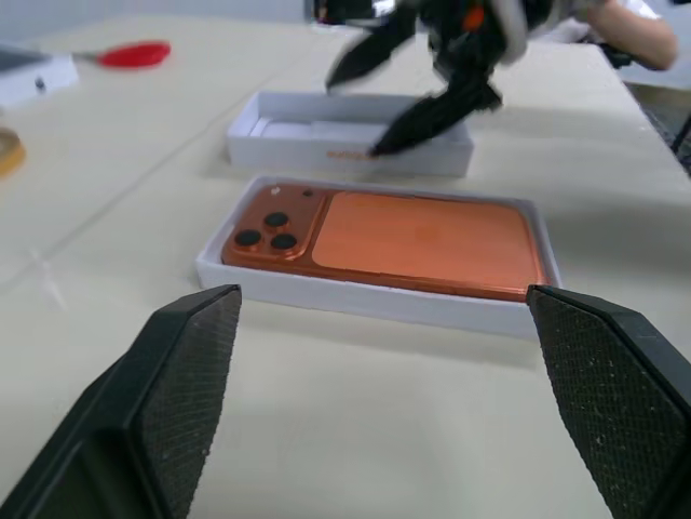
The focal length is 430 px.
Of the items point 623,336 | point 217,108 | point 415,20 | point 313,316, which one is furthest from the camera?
point 217,108

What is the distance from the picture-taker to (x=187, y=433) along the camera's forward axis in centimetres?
6.9

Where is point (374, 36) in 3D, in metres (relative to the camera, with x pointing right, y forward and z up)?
(0.018, 0.277, 0.147)

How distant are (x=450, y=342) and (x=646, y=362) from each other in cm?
13.2

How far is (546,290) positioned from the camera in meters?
0.095

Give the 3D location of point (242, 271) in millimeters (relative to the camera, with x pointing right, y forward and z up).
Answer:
(-50, 206, -5)

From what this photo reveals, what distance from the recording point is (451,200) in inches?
9.75

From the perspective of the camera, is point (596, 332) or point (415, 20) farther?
point (415, 20)

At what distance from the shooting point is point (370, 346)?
19.2cm

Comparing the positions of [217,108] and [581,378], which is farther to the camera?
[217,108]

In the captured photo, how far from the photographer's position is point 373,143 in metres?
0.300

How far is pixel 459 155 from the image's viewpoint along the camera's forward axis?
11.84 inches

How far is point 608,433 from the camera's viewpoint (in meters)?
0.071

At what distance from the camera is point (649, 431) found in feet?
0.203

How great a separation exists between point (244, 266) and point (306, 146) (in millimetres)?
130

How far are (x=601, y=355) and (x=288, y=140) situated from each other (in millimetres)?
267

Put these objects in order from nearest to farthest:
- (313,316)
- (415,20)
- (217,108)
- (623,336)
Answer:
(623,336), (313,316), (415,20), (217,108)

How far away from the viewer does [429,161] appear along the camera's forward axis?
306 mm

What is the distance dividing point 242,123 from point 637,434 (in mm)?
334

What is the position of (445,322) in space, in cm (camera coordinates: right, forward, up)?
(4.6, 19.9, -2.9)

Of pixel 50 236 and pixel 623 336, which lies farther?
pixel 50 236

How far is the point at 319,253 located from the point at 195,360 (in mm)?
138

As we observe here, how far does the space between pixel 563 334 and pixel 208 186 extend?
0.264 meters
